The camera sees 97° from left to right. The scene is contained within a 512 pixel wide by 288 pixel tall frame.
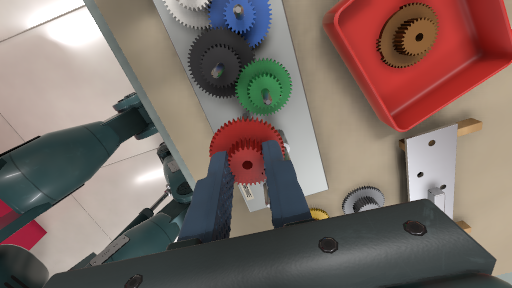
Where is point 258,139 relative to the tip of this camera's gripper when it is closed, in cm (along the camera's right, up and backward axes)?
(0.7, 1.3, 0.1)

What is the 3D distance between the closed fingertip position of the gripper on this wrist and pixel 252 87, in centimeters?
5.8

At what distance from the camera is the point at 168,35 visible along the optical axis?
0.19 m

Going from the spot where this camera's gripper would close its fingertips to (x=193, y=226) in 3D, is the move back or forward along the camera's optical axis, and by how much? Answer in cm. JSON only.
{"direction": "back", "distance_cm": 6.2}

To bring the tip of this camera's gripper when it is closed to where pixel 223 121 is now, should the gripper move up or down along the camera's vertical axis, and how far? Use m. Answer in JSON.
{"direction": "up", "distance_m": 0.032}

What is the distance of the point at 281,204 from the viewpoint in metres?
0.09

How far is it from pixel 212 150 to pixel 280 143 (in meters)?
0.05

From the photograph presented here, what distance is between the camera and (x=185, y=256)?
0.06m

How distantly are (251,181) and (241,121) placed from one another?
0.05 m

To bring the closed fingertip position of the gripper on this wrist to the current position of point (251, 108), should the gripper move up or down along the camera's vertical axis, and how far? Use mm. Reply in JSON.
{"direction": "up", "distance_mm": 40}

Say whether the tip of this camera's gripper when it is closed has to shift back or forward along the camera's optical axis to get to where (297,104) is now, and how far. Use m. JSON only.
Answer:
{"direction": "forward", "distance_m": 0.071}

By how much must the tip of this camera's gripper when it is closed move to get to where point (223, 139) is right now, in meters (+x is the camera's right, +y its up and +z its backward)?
(-0.016, 0.013, 0.002)

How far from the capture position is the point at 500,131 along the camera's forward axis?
0.26 metres

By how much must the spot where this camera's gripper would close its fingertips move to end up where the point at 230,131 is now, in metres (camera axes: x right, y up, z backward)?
(-0.011, 0.018, 0.004)

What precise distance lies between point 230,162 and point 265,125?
0.03 meters

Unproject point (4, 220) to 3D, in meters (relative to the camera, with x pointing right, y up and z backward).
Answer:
(-0.411, -0.125, -0.373)

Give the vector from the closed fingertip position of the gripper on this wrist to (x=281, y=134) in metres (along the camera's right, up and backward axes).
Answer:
(0.030, 0.019, -0.070)

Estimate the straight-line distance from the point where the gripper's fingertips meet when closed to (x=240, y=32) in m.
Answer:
0.09

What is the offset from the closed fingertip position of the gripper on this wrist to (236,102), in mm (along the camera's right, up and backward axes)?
(-13, 50, -68)

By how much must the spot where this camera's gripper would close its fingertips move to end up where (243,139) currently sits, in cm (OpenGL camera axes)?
(-0.3, 1.3, 0.1)
